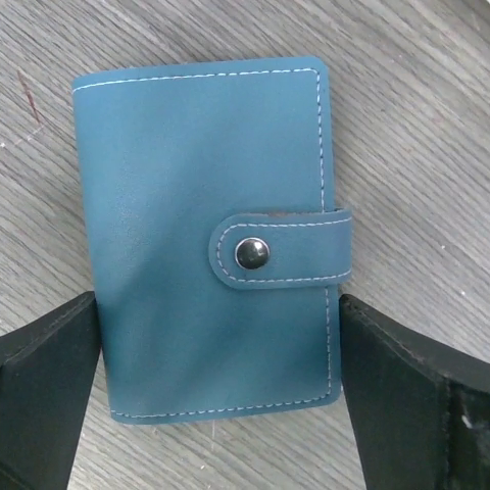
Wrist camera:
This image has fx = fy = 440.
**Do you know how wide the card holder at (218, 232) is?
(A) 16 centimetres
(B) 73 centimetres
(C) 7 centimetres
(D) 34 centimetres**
C

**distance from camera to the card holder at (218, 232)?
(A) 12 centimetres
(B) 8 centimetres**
A

